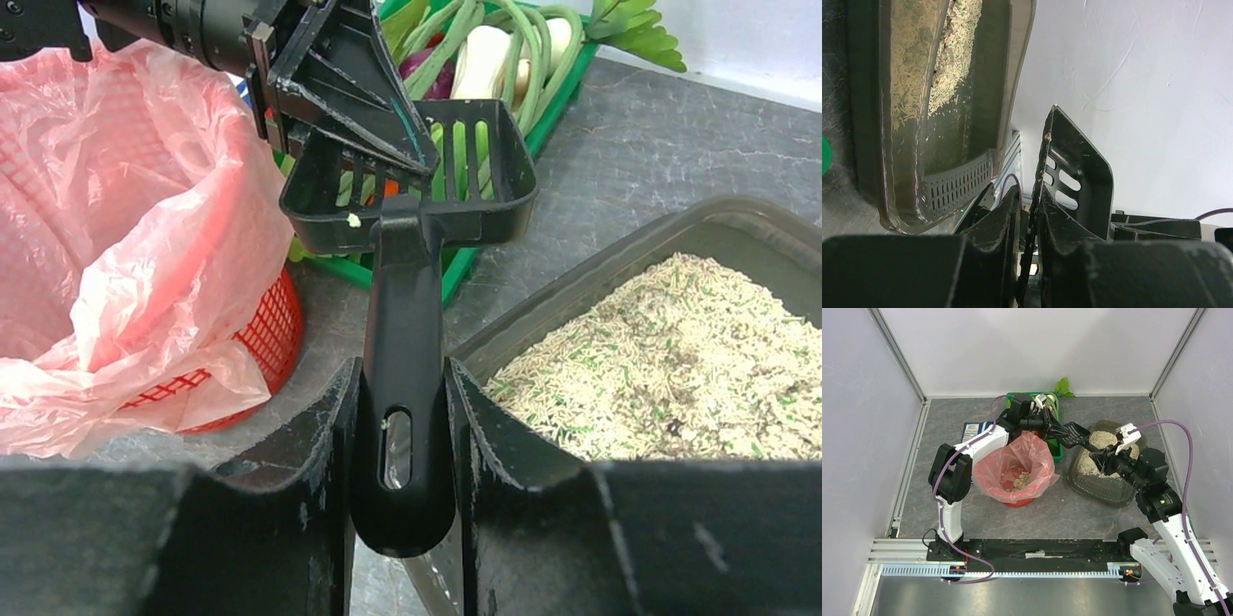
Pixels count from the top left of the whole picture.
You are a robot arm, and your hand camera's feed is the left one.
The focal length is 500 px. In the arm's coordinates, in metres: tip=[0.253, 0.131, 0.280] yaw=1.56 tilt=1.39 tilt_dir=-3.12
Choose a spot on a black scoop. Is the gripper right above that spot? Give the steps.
Black scoop: at (401, 283)
Spot straight below the gripper: (401, 370)
Offset right in the picture ≈ 0.001 m
Offset up in the picture ≈ 0.028 m
Picture right, in the arm's axes = (cos(yaw), sin(yaw)) = (cos(1.56), sin(1.56)) = (0.011, 1.000)
Picture up, in the arm's axes = (-sin(yaw), cos(yaw)) = (-1.000, 0.011)
Move = offset right * picture right + offset up * picture up = 0.001 * (0.011, 1.000) + 0.028 * (-1.000, 0.011) = (-0.028, 0.001) m
New position = tip + move = (0.253, 0.131) + (-0.028, 0.001) = (0.225, 0.132) m
Length of the move = sqrt((-0.028)^2 + 0.001^2) = 0.028 m
Lined up (within 0.02 m)? 0.028 >= 0.02, so no
